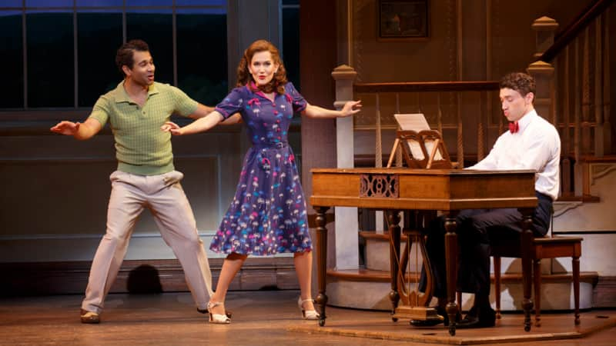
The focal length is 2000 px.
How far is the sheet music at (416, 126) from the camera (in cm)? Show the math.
Opposite edges: (393, 115), (442, 158)
Actual span ≈ 33.5 cm
Span in the image = sqrt((442 - 393)^2 + (158 - 115)^2) = 65 px
Depth = focal length * actual span / span in the image = 2000 * 33.5 / 65 = 1030.8 cm
